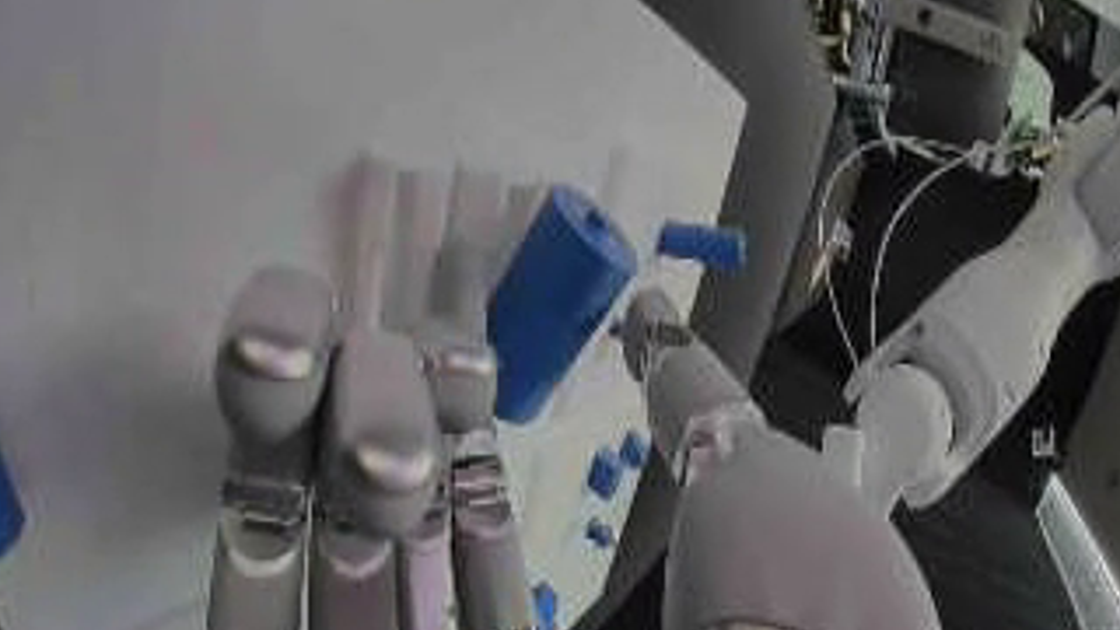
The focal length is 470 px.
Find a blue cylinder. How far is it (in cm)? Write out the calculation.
Pixel: (572, 260)
Endpoints: (502, 280), (587, 336)
Size in pixels = sqrt((587 - 502)^2 + (336 - 280)^2) = 102 px
Real size: about 3.1 cm
Depth = focal length * real size / size in pixels = 470 * 3.1 / 102 = 14.3 cm
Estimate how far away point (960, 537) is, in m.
1.44
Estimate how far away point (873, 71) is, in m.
0.95
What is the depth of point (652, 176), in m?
0.23
